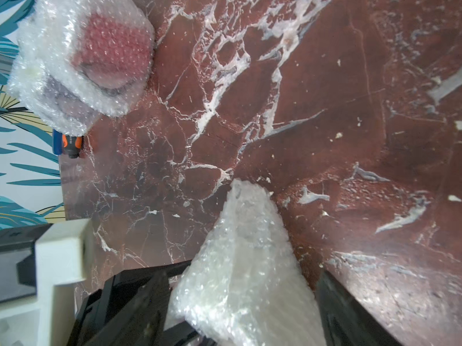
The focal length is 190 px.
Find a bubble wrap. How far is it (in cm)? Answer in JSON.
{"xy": [82, 67], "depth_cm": 20.8}
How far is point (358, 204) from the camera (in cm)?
14.7
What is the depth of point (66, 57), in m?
0.196
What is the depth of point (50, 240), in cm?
11.0
